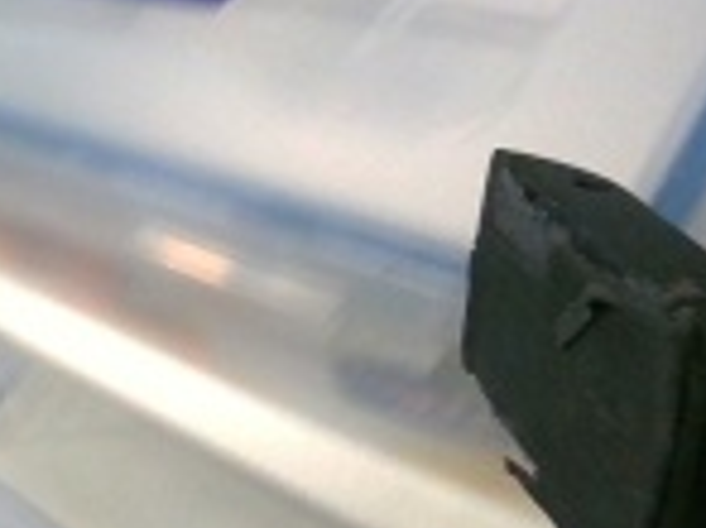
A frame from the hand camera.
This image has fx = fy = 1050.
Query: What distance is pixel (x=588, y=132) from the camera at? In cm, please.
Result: Around 17.7 centimeters.
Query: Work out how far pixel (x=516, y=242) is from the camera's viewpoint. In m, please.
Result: Around 0.101 meters.
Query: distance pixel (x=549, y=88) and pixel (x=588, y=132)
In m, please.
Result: Around 0.012 meters.
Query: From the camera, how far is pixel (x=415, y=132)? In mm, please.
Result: Around 184 millimeters.
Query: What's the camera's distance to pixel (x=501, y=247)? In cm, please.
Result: Around 10.5 centimeters.
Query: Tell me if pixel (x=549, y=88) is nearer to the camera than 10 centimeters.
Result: No.
